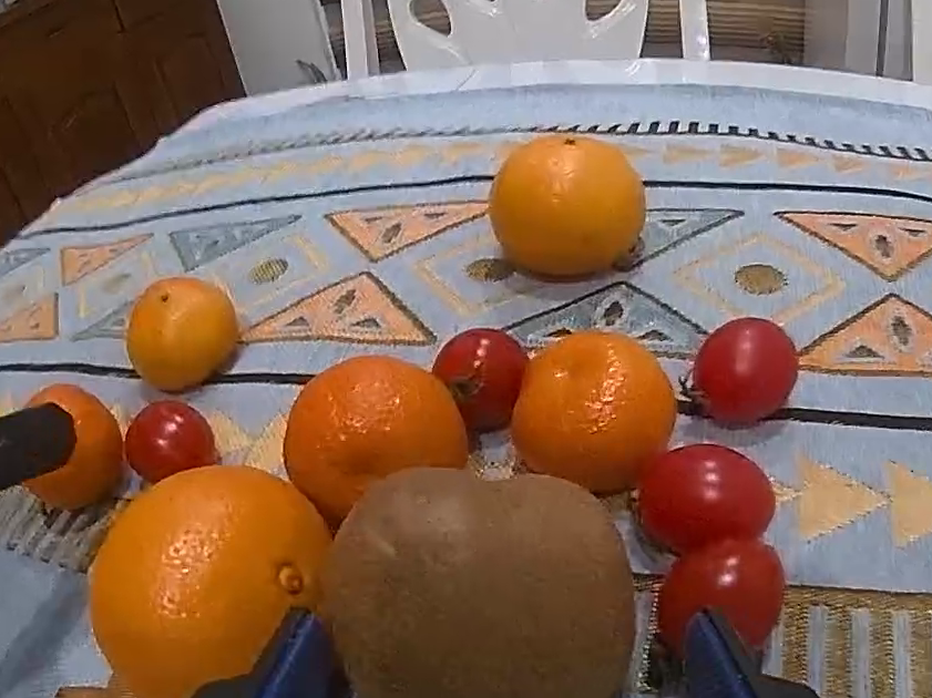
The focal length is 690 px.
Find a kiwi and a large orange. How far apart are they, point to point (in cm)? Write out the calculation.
Kiwi: pixel (479, 608), depth ≈ 10.9 cm
Large orange: pixel (196, 574), depth ≈ 11.7 cm
Gap in the image plane ≈ 5.3 cm
Depth gap = 11.7 - 10.9 = 0.8 cm
Straight-line distance = √(gap in the image plane² + depth gap²) = √(5.3² + 0.8²) = 5.4 cm
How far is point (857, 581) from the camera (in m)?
0.149
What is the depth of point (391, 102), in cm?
43.9
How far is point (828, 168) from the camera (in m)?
0.271
